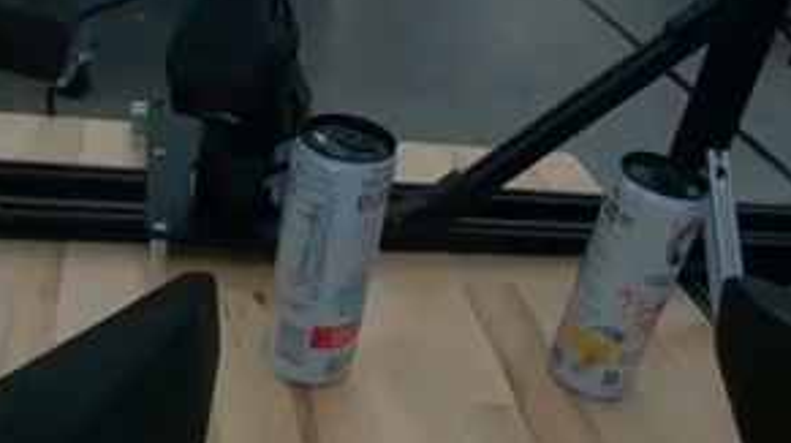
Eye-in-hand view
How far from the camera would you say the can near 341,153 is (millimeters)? Approx. 464 millimeters.
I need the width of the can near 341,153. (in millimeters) Approx. 55 millimeters.
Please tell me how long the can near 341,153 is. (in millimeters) Approx. 163 millimeters.
